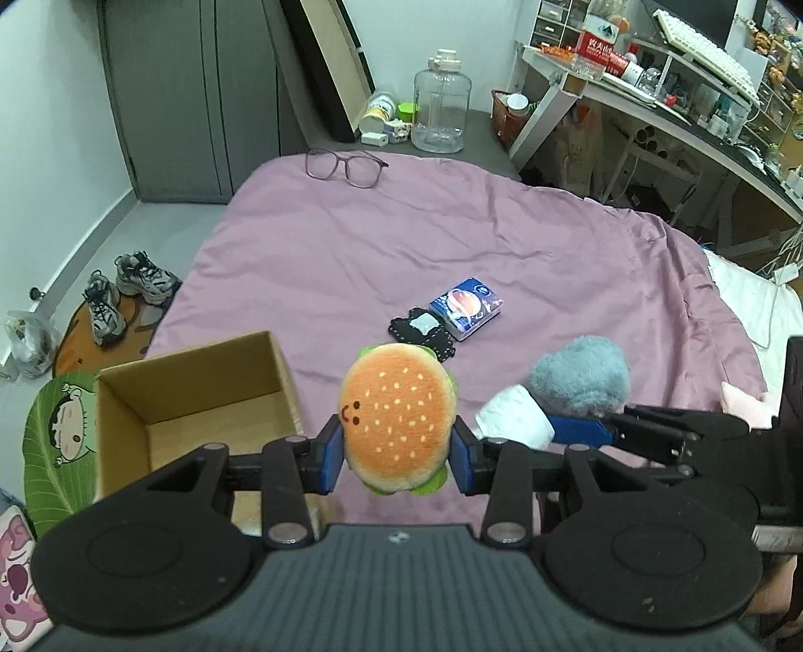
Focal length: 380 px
In this image, the depth of the blue tissue pack is roughly 40.5 centimeters.
Looking through the camera, the plush hamburger is about 13.0 centimeters away.
The real-world width of the plush hamburger is close to 4.2 centimeters.
Comparing the cluttered desk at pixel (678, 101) with the pink bed, the object at greater depth is the cluttered desk.
Comparing the open cardboard box with the roll, the nearer to the camera is the roll.
